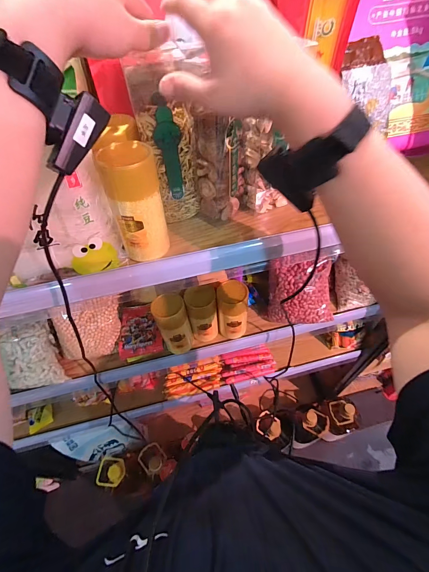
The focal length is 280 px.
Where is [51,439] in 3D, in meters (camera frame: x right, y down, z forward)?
(-0.619, 0.583, 1.070)

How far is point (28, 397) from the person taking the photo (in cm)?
72.9

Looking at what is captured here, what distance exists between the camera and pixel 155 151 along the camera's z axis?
36.1 cm

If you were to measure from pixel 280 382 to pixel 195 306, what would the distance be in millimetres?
1081

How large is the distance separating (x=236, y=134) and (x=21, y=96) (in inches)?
8.94

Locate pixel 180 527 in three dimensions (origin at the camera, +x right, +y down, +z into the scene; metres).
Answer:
(-0.030, 0.217, 0.253)

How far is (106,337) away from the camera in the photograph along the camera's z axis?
0.61 metres

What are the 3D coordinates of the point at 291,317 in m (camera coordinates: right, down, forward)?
(0.173, 0.070, 0.633)

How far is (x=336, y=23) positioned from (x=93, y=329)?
0.61 m

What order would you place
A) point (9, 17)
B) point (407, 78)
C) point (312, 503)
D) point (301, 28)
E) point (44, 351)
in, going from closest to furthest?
point (9, 17)
point (312, 503)
point (301, 28)
point (407, 78)
point (44, 351)

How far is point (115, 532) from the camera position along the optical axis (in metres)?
0.25

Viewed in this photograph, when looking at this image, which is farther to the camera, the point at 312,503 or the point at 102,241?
the point at 102,241

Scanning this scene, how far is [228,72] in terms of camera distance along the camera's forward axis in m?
0.23

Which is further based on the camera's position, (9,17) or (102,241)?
(102,241)

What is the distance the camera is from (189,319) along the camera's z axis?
0.61 meters

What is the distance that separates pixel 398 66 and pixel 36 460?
69.97 inches

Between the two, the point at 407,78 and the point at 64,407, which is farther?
the point at 64,407

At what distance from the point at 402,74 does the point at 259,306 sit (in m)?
0.49

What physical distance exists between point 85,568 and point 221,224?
0.40 meters

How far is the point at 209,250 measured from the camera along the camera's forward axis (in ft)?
1.30

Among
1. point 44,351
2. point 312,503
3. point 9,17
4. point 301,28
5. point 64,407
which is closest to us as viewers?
point 9,17

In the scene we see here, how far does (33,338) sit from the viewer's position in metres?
0.56

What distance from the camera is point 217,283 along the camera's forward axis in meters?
0.59
